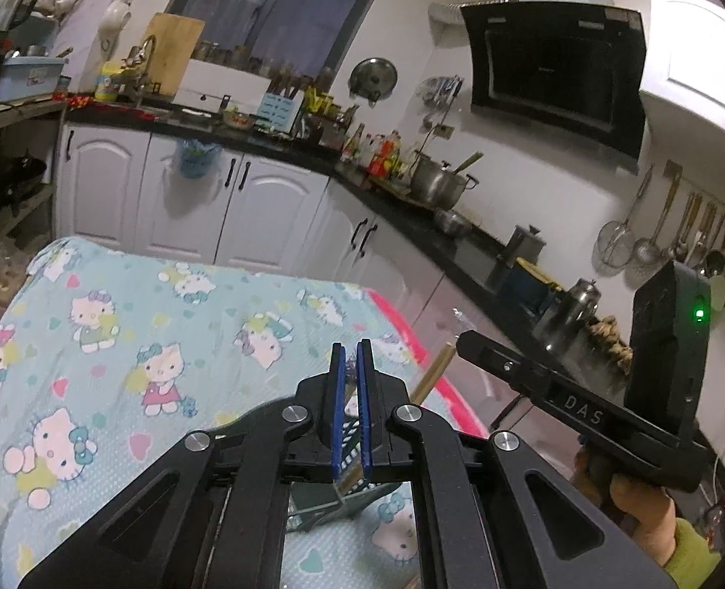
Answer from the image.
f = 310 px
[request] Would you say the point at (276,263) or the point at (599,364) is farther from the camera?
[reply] I'd go with the point at (276,263).
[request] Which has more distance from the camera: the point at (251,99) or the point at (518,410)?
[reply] The point at (251,99) is the more distant one.
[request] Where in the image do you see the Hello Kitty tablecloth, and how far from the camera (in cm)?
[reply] (136,343), 34 centimetres
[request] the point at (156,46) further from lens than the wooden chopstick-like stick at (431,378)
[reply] Yes.
